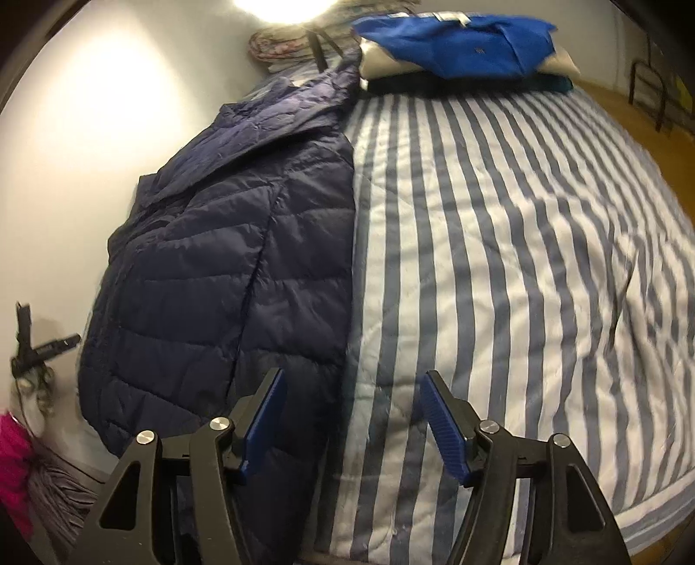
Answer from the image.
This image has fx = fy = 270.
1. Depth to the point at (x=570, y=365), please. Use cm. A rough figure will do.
10 cm
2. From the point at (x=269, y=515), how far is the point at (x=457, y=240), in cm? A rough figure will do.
19 cm
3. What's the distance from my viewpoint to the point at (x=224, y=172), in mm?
293 mm
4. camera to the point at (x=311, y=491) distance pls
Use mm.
107 mm
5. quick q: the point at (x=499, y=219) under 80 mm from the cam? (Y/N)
N
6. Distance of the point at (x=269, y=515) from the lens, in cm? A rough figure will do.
10 cm
